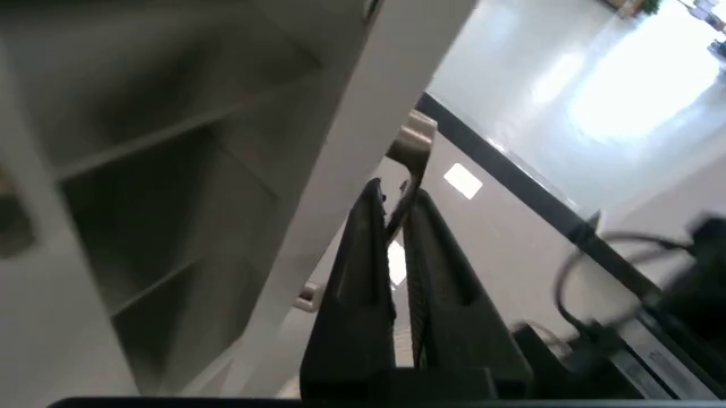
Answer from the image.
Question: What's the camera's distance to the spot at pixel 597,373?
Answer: 0.217 metres

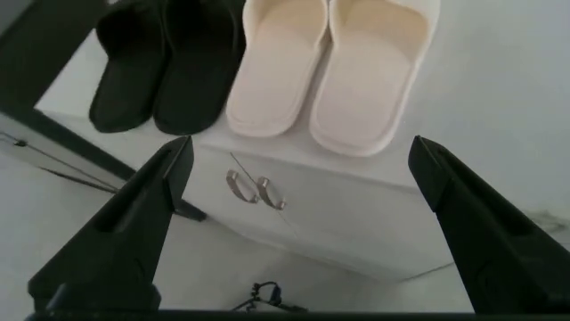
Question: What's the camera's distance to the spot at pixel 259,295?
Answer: 0.724 metres

